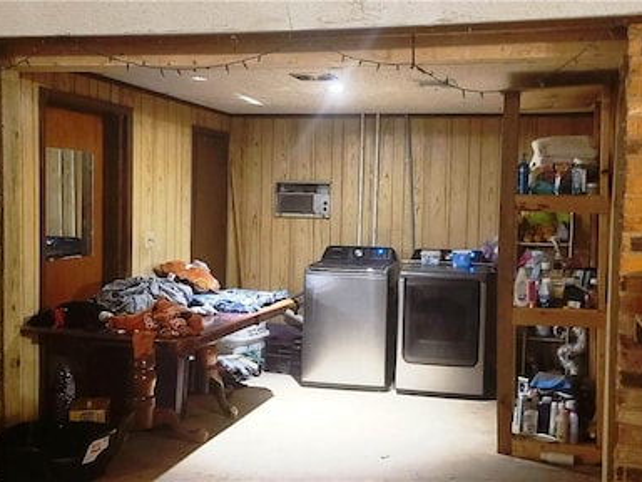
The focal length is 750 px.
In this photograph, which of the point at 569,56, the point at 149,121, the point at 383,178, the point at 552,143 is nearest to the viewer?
the point at 569,56

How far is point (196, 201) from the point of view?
18.2 feet

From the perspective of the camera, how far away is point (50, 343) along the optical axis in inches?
150

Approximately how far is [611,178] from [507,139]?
0.54m

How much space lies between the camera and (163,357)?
172 inches

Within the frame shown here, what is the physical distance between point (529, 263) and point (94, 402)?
237 cm

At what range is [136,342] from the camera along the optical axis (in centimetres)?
364

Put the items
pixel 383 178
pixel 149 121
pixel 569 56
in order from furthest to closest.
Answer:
pixel 383 178 → pixel 149 121 → pixel 569 56

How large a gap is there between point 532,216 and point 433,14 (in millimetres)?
2349

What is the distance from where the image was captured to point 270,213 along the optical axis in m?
6.01

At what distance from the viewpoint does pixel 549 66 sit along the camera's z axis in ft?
11.2

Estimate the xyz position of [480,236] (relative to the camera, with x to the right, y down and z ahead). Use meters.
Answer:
(1.19, -0.03, 5.55)

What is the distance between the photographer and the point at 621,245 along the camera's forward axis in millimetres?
2668

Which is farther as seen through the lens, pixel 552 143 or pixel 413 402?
pixel 413 402

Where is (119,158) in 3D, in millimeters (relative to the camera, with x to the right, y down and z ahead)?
(-1191, -491, 4534)

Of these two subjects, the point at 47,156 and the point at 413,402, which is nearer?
the point at 47,156

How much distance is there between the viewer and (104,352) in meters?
4.12

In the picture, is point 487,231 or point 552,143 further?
point 487,231

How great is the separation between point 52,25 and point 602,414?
10.0 ft

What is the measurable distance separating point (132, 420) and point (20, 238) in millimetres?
1165

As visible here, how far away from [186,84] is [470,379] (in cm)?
258

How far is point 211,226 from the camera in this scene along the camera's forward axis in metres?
5.82

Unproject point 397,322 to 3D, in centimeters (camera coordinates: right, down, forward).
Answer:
(53, 56, 515)
